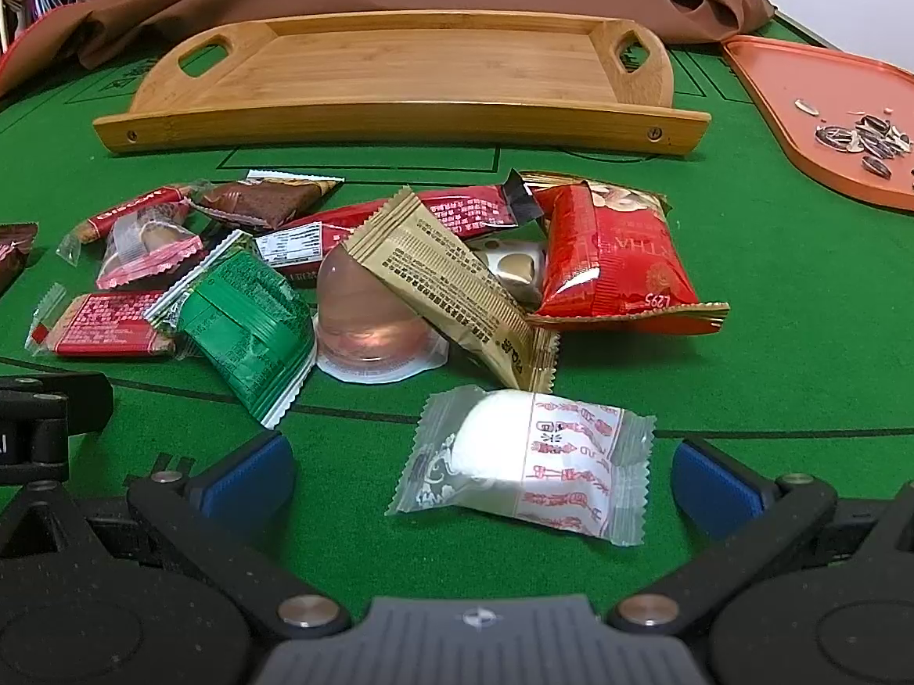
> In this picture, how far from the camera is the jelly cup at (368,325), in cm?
It's 17.8 centimeters away.
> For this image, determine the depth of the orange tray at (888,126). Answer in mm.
The depth is 343 millimeters.
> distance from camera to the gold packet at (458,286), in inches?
About 7.0 inches.
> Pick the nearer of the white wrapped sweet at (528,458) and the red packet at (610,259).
The white wrapped sweet, it seems.
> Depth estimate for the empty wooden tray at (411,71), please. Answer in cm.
Roughly 39.1 centimeters from the viewpoint.
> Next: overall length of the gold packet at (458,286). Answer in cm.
I'd guess 7.5 centimeters.
